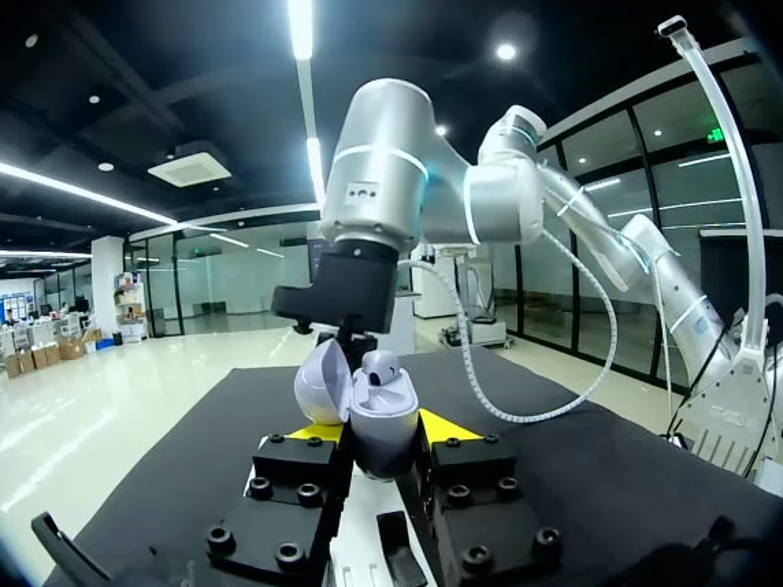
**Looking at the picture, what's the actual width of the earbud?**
0.016 meters

